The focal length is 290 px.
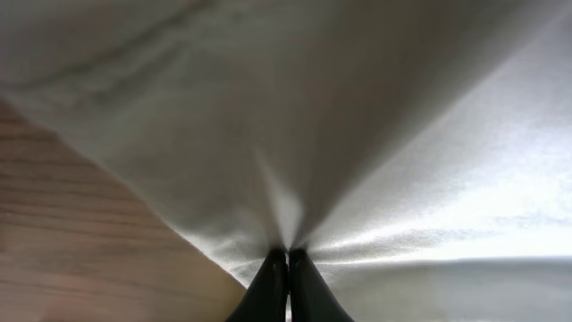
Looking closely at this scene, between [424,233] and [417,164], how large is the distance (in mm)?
30

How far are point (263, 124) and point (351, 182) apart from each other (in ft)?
0.099

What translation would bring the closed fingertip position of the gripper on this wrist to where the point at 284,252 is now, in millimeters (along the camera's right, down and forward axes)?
(0, -3, 4)

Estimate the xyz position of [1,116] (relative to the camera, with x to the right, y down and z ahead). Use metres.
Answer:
(-0.060, -0.009, 0.060)

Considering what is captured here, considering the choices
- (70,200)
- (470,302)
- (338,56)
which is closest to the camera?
(338,56)

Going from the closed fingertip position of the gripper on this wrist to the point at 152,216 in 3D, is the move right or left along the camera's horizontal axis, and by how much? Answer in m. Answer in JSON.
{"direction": "left", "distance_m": 0.040}

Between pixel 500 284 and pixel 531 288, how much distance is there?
1.2cm

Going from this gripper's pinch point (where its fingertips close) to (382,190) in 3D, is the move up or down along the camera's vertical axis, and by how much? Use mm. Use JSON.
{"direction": "up", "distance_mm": 25}

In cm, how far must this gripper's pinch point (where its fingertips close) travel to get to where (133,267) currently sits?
7.0

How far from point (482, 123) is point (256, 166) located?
57 mm

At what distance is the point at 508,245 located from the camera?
96 mm

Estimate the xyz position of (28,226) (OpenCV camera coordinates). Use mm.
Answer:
(-90, 23, 99)

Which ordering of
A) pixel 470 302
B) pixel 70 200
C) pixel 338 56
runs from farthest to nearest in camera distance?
pixel 470 302 → pixel 70 200 → pixel 338 56

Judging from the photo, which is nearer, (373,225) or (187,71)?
(187,71)

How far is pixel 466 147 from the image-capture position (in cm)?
7.4

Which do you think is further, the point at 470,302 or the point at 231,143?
the point at 470,302

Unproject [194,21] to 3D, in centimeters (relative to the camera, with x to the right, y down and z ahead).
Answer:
(-1.8, -2.6, 5.4)

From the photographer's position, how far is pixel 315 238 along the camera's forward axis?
0.310 ft

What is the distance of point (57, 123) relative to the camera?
64 millimetres

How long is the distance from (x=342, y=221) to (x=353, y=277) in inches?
1.26

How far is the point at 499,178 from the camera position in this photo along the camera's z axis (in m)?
0.080

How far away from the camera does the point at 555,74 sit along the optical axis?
0.063 meters

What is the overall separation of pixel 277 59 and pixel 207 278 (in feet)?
0.327

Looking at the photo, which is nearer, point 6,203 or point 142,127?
point 142,127

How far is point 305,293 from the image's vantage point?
0.209 feet

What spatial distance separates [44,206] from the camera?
8.7 cm

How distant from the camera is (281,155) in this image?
76 millimetres
